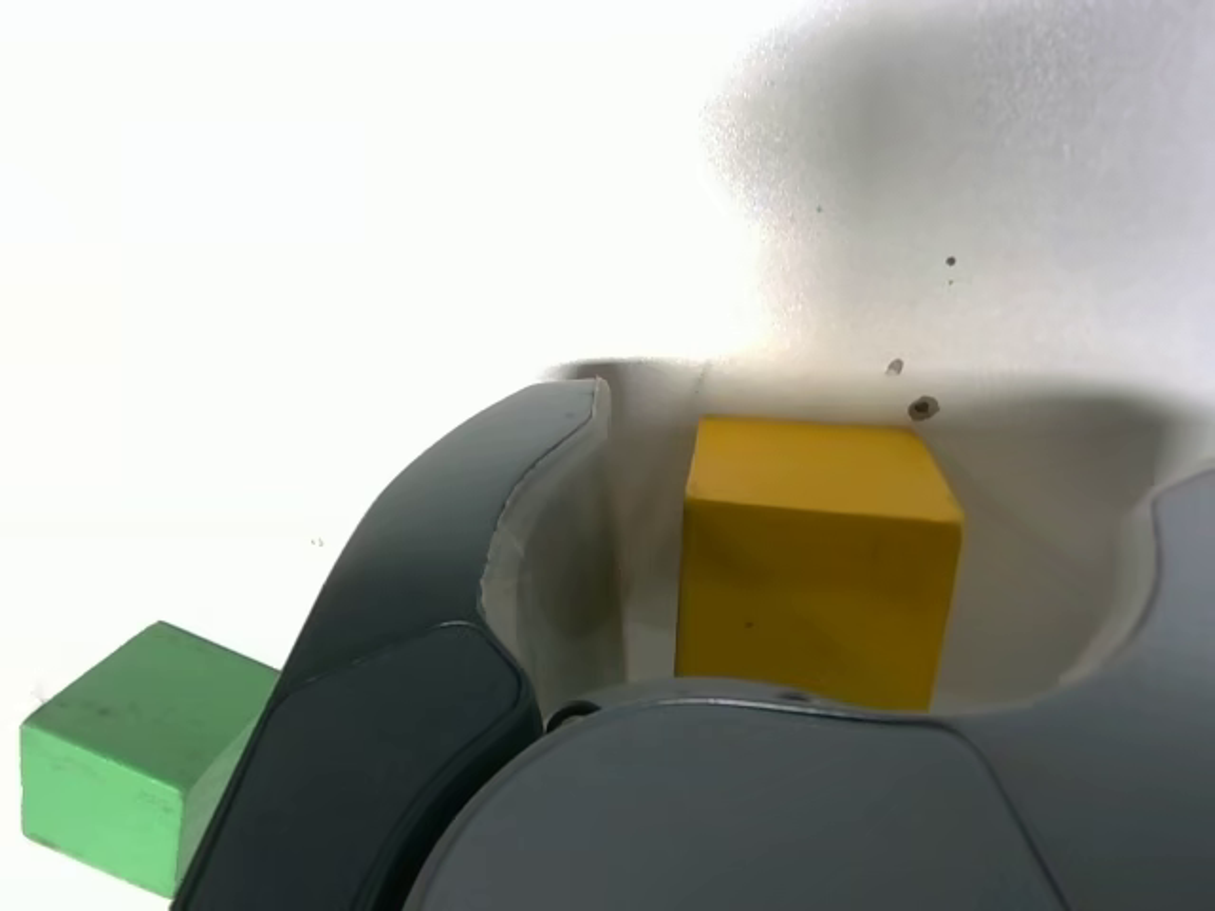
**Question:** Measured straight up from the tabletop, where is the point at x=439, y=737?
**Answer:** It's 3.6 in up.

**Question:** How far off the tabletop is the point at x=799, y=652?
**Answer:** It's 1.5 in up.

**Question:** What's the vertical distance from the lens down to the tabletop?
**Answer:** It's 5.5 in up.

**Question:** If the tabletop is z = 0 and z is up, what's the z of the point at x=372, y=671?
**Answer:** Its height is 3.4 in.

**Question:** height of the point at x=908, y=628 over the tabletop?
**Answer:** It's 1.5 in up.

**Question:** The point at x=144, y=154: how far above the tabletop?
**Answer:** Its height is 0.0 in.

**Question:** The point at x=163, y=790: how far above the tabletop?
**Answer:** Its height is 1.5 in.

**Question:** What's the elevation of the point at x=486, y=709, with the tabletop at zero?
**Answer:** Its height is 3.5 in.

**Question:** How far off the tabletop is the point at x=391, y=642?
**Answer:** Its height is 3.2 in.

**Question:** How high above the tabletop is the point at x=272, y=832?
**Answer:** Its height is 4.0 in.

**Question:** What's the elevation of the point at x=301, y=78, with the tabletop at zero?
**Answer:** It's 0.0 in up.

